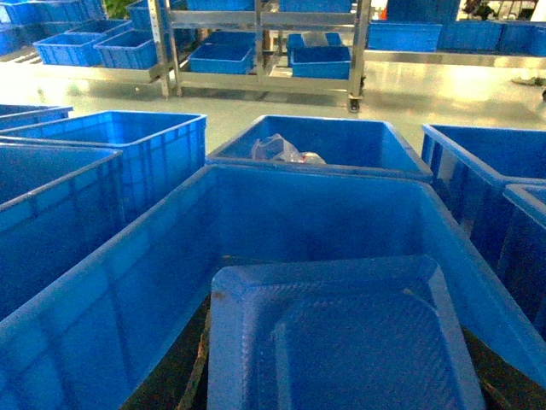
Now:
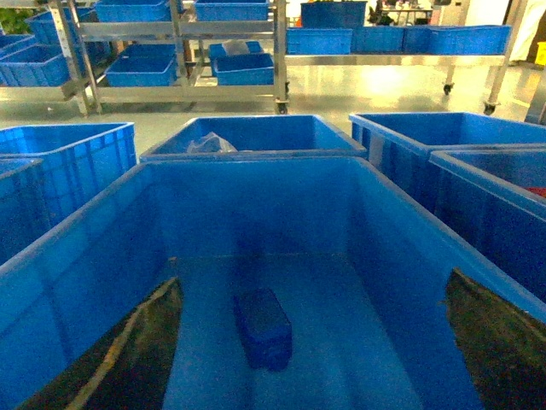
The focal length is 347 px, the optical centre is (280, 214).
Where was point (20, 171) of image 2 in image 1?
[103, 162]
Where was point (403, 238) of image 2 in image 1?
[457, 285]
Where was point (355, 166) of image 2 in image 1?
[418, 192]
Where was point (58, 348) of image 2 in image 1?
[115, 338]
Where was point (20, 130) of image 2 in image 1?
[109, 114]
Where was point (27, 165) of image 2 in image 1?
[109, 157]
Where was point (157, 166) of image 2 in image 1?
[221, 170]
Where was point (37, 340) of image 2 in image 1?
[99, 331]
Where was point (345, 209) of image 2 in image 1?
[401, 233]
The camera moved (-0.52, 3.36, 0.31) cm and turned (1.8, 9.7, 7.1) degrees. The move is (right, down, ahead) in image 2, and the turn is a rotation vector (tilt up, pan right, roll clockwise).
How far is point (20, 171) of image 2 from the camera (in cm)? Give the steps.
Match in image 1: (103, 162)
Lens distortion: small
With the camera's turn undone = (103, 162) rotated by (-1.8, -9.7, -7.1) degrees = (17, 196)
Parallax in y = 196 - 171 = 25 px
Pixels from centre = 196 - 214 = -18 px
Depth = (focal length * move down - pixels from centre * move ahead) / parallax = (347 * 3.36 - (-18) * 0.31) / 25 = (1165.92 - (-5.58)) / 25 = 1171.5 / 25 = 46.9 cm
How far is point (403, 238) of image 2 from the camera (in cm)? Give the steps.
Match in image 1: (457, 285)
Lens distortion: small
With the camera's turn undone = (457, 285) rotated by (-1.8, -9.7, -7.1) degrees = (397, 274)
Parallax in y = 274 - 238 = 36 px
Pixels from centre = 274 - 214 = 60 px
Depth = (focal length * move down - pixels from centre * move ahead) / parallax = (347 * 3.36 - 60 * 0.31) / 36 = (1165.92 - 18.6) / 36 = 1147.32 / 36 = 31.9 cm
